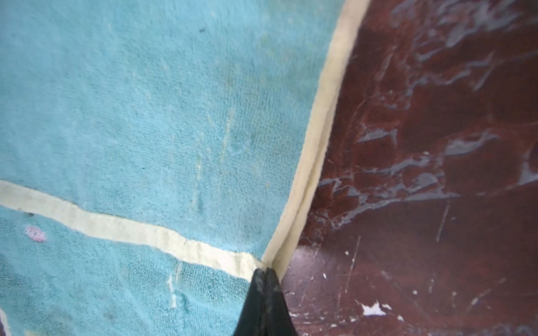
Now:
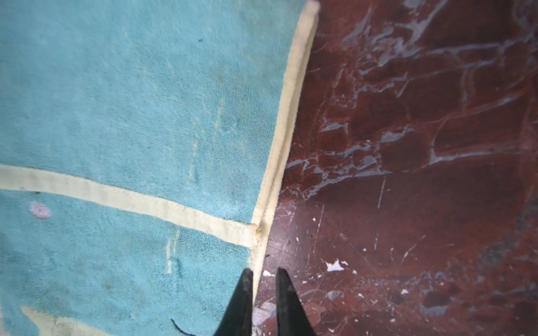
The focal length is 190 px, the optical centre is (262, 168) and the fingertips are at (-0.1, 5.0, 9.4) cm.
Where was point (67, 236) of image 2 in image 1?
[64, 262]
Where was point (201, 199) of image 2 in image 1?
[206, 231]
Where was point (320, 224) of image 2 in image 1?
[355, 258]
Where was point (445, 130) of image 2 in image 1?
out of view
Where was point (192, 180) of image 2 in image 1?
[195, 209]
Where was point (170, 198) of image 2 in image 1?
[170, 227]
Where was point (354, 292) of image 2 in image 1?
out of view
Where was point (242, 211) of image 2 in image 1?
[257, 243]
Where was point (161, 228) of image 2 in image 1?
[162, 259]
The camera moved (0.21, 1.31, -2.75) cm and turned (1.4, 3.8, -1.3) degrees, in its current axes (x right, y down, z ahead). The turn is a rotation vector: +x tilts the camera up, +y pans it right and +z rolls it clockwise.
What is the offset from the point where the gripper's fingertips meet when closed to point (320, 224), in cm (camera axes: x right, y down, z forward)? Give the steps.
Same point in image 1: (355, 258)
Lens distortion: small
Corrected for the turn = (355, 258) rotated by (-1.4, -3.8, 1.3) degrees = (339, 263)
Shift in y = 263 - 224 = 39 px
Pixels from centre = 263 - 168 = 95 px
Depth = (focal length * move down - pixels from centre * move ahead) / shift = (190 * 1.31 - 95 * (-2.75)) / 39 = (248.9 - (-261.25)) / 39 = 510.15 / 39 = 13.1 cm
Right of the camera ≈ 4.0 cm
Down from the camera ≈ 3.6 cm
From the fingertips = (right, down, depth) - fingertips = (4.0, 3.6, 13.1) - (-0.1, 5.0, 9.4) = (4.1, -1.4, 3.7) cm
Is that point where the fingertips would close? no
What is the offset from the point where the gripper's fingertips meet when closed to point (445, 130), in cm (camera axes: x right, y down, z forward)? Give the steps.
Same point in image 1: out of view, so can't triangulate
Depth ≈ 11.0 cm
Right of the camera = (x - centre x) * depth / focal length = (445 - 262) * 11.0 / 190 = 10.6 cm
Down from the camera = (y - centre y) * depth / focal length = (130 - 168) * 11.0 / 190 = -2.2 cm
From the fingertips = (right, down, depth) - fingertips = (10.6, -2.2, 11.0) - (-0.1, 5.0, 9.4) = (10.7, -7.2, 1.6) cm
Is that point where the fingertips would close? no
